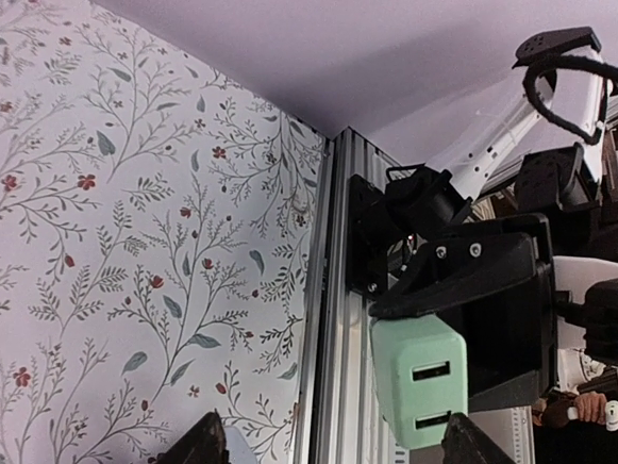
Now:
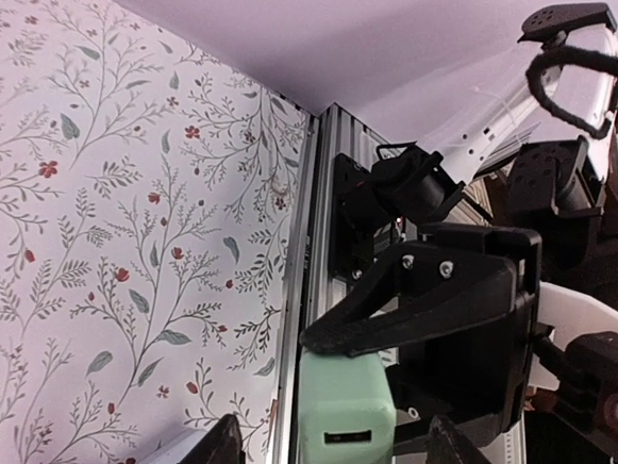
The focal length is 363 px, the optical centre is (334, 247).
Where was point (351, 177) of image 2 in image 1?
[365, 196]
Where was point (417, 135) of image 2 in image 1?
[426, 157]
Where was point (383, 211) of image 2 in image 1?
[396, 228]
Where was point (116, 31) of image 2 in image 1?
[145, 55]
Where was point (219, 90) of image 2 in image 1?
[242, 114]
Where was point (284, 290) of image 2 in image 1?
[305, 300]
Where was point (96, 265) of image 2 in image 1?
[132, 272]
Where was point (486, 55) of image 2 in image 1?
[491, 80]
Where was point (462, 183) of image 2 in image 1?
[469, 199]
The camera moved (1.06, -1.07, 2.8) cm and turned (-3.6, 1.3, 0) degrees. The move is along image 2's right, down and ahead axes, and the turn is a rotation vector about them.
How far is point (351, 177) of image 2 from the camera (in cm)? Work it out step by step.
In image 1: (365, 196)
Lens distortion: small
Corrected for the turn = (365, 196) rotated by (3.6, -1.3, 0) degrees = (357, 173)
Parallax in x = 357 - 351 = 6 px, too small to triangulate
Depth by eye ≈ 51.2 cm
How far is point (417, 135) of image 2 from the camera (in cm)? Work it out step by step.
In image 1: (426, 157)
Lens distortion: small
Corrected for the turn = (426, 157) rotated by (3.6, -1.3, 0) degrees = (419, 133)
Parallax in x = 419 - 417 = 2 px, too small to triangulate
Depth by eye ≈ 65.2 cm
